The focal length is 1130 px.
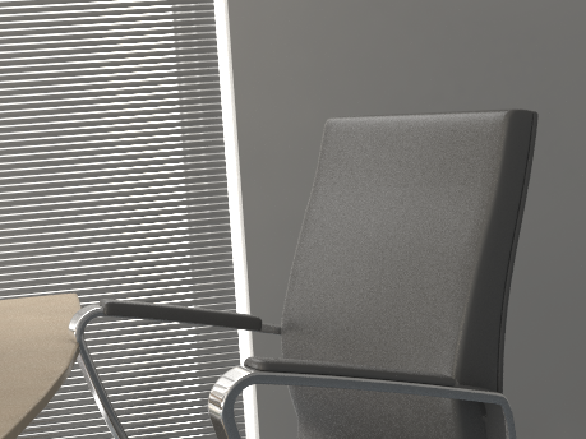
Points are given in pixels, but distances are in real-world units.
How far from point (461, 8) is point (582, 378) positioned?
1.13m

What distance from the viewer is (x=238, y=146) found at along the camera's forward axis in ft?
10.2

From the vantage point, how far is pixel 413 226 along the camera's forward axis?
163 centimetres

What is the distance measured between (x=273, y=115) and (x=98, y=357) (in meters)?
0.82

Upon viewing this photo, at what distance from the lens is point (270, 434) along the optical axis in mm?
3191

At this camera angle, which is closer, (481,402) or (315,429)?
(481,402)

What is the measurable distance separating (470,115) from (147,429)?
1873 mm

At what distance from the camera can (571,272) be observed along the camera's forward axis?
11.1ft

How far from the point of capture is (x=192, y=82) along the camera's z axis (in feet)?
10.2

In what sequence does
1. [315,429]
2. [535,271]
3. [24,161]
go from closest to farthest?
[315,429], [24,161], [535,271]

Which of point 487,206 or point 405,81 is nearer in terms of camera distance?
point 487,206

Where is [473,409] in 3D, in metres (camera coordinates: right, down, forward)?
(0.23, 0.24, 1.49)

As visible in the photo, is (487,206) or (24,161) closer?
(487,206)

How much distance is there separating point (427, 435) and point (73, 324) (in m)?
0.57

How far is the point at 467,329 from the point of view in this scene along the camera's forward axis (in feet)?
4.87

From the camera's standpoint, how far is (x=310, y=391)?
183cm

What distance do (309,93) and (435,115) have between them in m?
1.52

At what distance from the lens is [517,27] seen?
10.8ft

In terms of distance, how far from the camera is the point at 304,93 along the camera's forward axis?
3.14 metres

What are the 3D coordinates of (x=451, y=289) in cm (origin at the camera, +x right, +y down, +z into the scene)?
(21, 9, 152)

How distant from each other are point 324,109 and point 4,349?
1.60m

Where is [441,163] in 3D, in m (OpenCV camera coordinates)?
(0.21, -0.08, 1.61)

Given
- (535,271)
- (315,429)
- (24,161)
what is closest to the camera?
(315,429)
